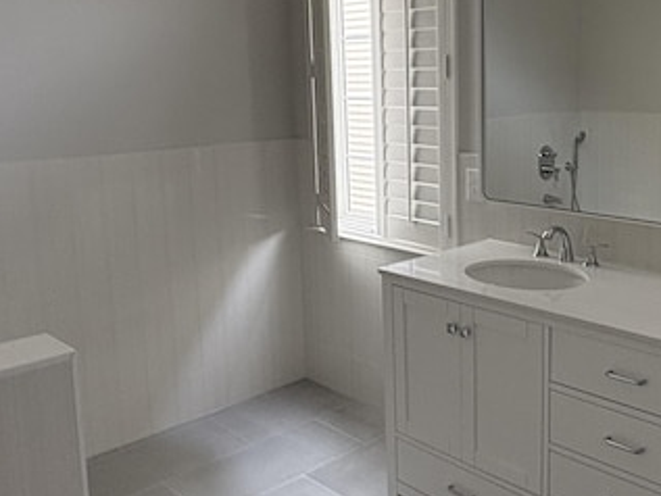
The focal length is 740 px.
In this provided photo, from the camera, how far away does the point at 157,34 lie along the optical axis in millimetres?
3056

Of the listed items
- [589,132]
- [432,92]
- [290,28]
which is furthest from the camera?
[290,28]

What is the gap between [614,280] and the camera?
2.10m

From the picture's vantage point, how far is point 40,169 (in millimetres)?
2881

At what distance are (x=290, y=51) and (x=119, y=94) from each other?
2.69 ft

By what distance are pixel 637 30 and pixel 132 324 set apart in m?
2.25

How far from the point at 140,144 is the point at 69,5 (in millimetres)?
578

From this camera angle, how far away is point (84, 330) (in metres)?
3.08

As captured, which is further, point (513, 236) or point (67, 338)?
point (67, 338)

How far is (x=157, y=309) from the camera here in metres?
3.25

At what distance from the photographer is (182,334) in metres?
3.34

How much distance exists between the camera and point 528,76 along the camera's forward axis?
2.44 meters

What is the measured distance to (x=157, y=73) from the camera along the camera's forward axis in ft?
10.1

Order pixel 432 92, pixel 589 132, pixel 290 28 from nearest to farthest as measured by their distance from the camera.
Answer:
pixel 589 132
pixel 432 92
pixel 290 28

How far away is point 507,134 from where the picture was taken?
252 cm

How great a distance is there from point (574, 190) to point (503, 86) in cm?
45

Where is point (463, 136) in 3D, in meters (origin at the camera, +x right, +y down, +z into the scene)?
(0.50, -0.41, 2.67)

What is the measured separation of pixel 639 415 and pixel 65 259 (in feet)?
7.14

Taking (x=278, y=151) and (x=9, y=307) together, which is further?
(x=278, y=151)

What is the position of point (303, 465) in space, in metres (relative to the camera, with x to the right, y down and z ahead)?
(-0.09, 0.83, 2.95)

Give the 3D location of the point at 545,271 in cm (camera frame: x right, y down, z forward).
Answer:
(70, 8, 234)

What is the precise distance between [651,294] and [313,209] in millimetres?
1806
